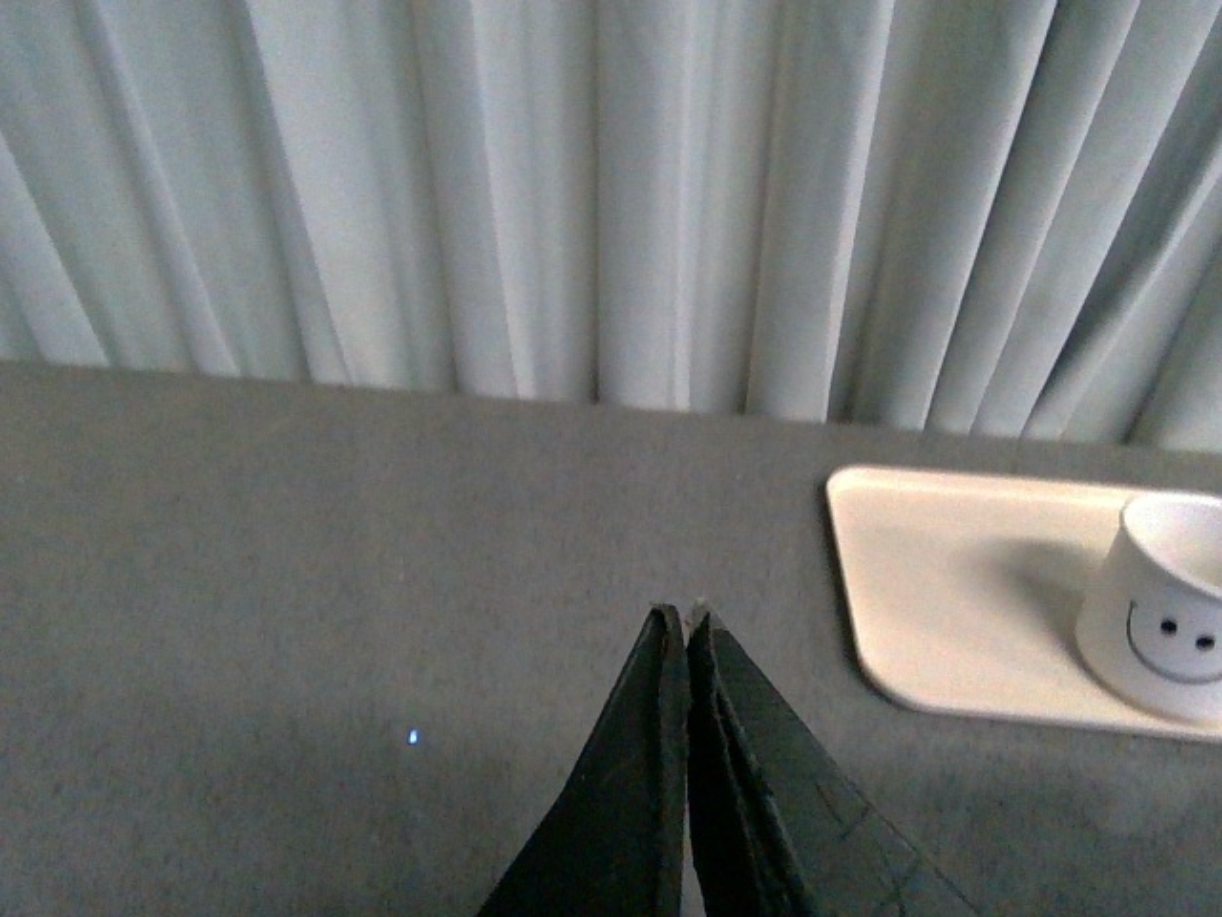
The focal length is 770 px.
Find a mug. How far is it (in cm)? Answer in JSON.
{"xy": [1152, 610], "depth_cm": 36.5}
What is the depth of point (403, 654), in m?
0.415
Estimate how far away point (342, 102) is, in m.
0.568
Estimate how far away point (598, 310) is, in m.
0.653
